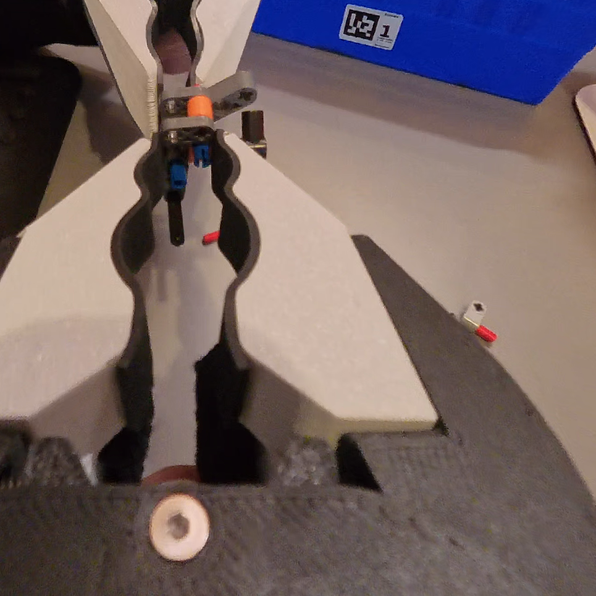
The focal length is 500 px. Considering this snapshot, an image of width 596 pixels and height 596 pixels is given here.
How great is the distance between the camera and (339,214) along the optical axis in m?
0.306

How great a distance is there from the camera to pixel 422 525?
6.0cm

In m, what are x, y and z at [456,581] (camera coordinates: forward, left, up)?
(0.058, -0.013, -0.025)

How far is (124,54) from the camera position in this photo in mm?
142

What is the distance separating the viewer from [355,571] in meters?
0.056

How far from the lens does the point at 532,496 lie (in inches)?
2.74

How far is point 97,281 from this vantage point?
3.12 inches

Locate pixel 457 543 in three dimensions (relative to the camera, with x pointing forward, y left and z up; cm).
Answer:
(6.0, -1.4, -2.2)

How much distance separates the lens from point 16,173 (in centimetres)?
25.4

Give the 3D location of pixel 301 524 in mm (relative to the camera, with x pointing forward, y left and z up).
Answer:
(58, 1, -21)

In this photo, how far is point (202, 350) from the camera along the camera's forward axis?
25.1cm

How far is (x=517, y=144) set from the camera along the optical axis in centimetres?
36.1
